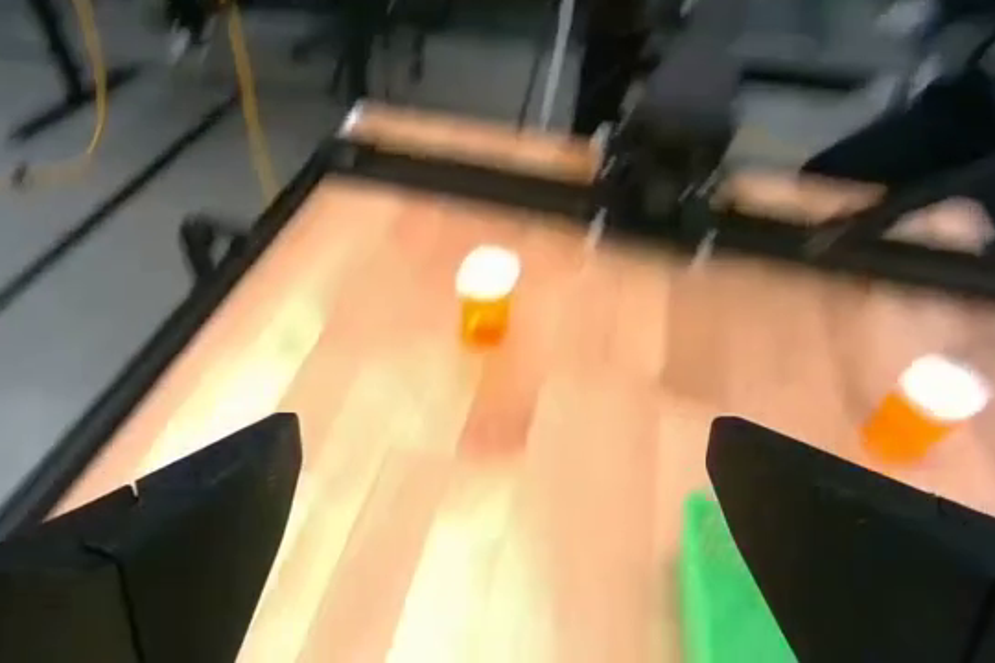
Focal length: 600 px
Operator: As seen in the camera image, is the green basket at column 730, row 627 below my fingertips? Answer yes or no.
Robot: Yes
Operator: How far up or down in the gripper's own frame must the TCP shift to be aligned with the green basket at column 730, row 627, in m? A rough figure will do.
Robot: down: 0.23
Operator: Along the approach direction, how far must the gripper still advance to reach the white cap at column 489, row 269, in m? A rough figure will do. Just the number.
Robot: 0.37
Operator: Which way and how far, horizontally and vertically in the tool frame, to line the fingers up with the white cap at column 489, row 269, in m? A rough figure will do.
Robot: right: 0.04 and down: 0.06
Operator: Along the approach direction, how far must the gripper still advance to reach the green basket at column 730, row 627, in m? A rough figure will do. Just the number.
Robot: 0.18
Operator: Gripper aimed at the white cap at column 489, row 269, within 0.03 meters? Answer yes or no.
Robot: No
